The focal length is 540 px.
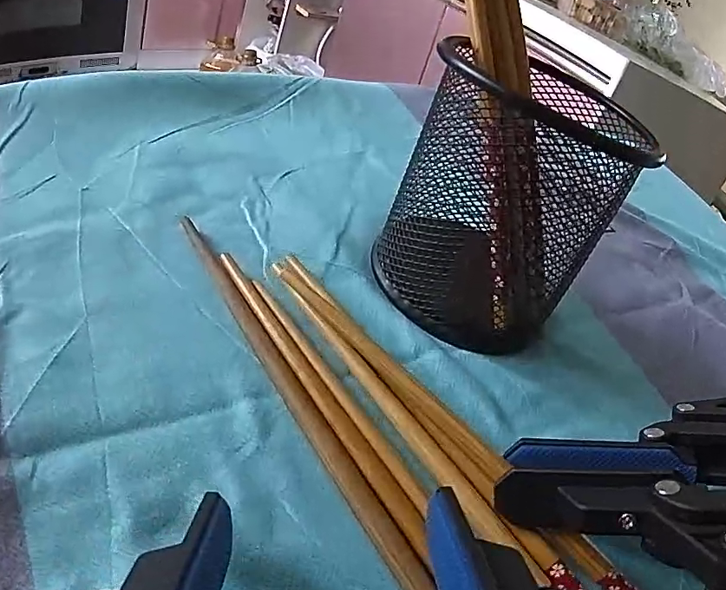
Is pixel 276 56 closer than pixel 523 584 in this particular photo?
No

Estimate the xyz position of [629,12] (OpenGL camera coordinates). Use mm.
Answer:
(539, 589, -878)

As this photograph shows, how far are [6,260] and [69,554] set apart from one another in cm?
11.4

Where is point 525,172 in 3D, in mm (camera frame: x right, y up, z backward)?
(51, 39, -160)

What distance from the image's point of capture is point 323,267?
0.212 meters

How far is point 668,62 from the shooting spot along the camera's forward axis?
37.62 inches

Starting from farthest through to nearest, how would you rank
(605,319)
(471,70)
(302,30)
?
1. (302,30)
2. (605,319)
3. (471,70)

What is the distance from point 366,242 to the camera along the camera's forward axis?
0.233 meters

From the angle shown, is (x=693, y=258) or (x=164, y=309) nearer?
(x=164, y=309)

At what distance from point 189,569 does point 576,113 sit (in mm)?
216

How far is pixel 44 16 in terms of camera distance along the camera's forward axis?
1.688 m

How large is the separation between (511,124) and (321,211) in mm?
111

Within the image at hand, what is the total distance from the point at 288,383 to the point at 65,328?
0.246 ft

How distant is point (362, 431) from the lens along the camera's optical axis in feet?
0.510

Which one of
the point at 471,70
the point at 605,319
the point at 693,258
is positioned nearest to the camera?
the point at 471,70

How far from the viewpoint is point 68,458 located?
12.1cm

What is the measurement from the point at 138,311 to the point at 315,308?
62mm

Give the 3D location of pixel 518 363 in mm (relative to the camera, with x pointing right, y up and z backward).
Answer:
(62, -26, -205)

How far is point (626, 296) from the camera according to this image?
27.6cm

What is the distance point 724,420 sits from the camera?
15.0cm

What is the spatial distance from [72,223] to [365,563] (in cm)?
16.5

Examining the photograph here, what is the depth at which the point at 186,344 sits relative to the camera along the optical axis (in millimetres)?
164
